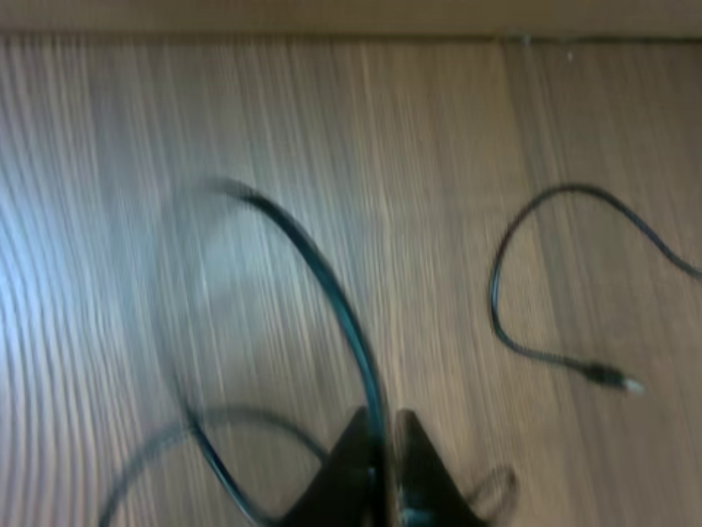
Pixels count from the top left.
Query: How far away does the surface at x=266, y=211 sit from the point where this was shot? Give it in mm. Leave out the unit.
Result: 247
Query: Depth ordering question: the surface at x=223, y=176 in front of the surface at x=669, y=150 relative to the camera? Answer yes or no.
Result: Yes
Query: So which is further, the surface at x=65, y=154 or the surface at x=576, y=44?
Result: surface at x=576, y=44
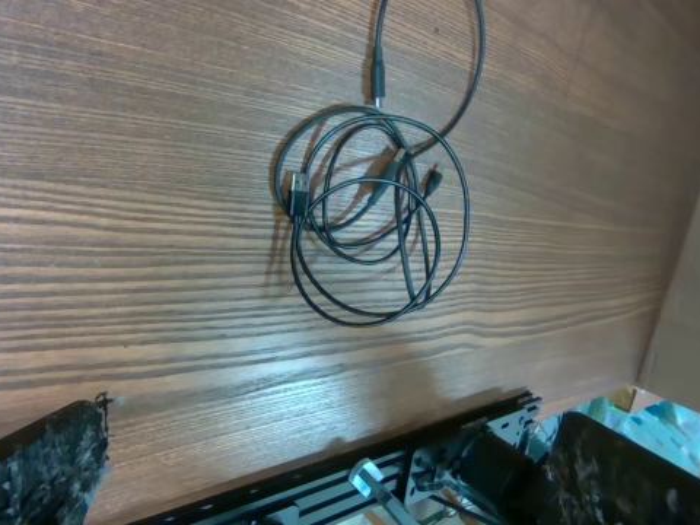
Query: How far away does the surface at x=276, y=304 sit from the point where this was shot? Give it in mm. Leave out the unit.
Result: 345
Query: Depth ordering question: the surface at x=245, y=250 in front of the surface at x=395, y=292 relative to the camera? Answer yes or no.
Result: Yes
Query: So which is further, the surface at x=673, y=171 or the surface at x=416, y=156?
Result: surface at x=673, y=171
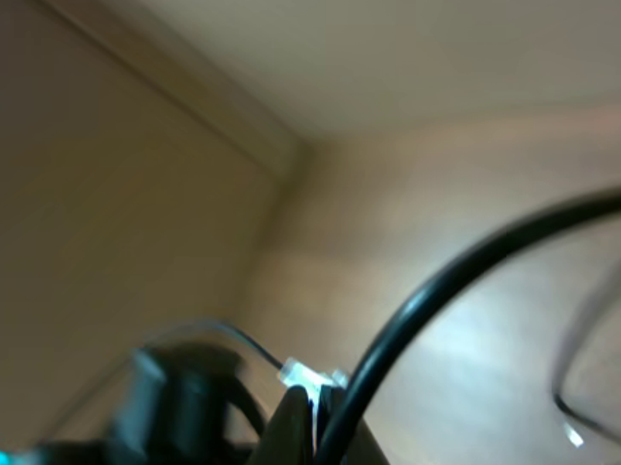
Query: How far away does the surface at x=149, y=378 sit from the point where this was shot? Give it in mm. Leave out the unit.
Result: 282
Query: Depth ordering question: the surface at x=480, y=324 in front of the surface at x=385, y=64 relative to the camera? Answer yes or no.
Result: Yes
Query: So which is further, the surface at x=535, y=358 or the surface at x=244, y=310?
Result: surface at x=244, y=310
